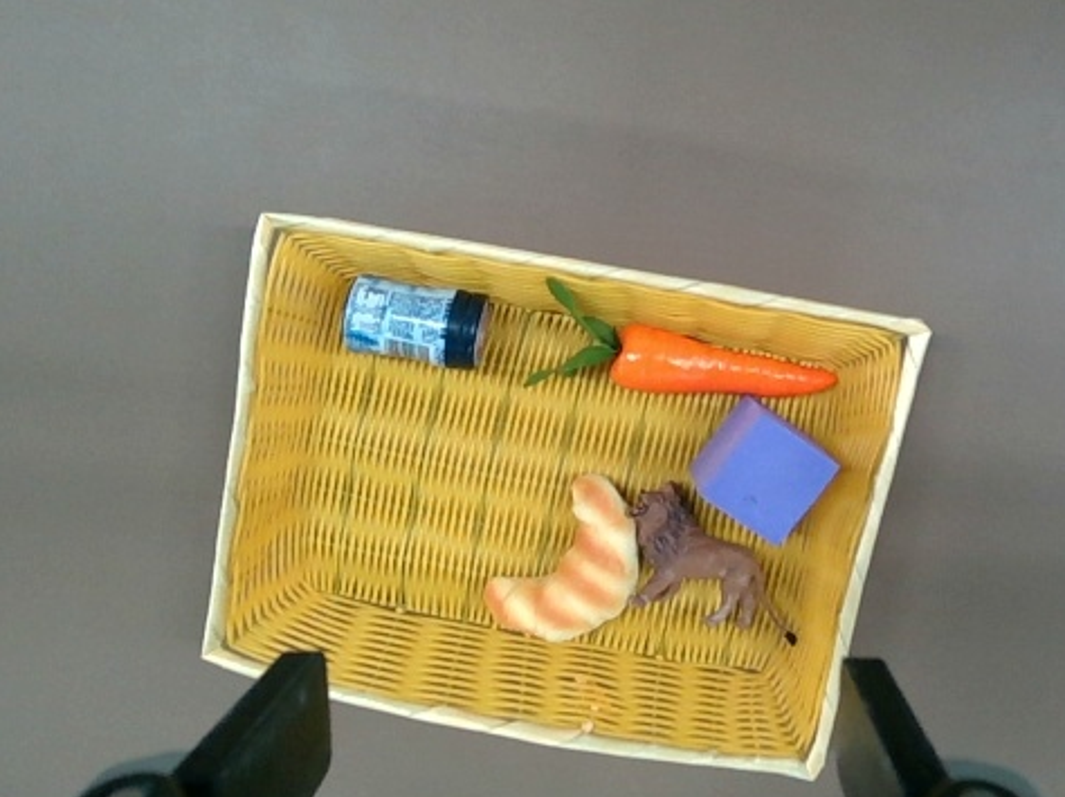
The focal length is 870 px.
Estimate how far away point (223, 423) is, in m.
0.571
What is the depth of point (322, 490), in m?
0.574
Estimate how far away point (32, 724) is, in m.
0.595
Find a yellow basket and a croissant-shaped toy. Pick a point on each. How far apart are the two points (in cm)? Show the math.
Yellow basket: pixel (392, 481), depth ≈ 57.3 cm
Croissant-shaped toy: pixel (562, 605), depth ≈ 54.7 cm
Gap across the image ≈ 13.7 cm
Depth gap = 57.3 - 54.7 = 2.6 cm
Total distance = √(gap across the image² + depth gap²) = √(13.7² + 2.6²) = 13.9 cm
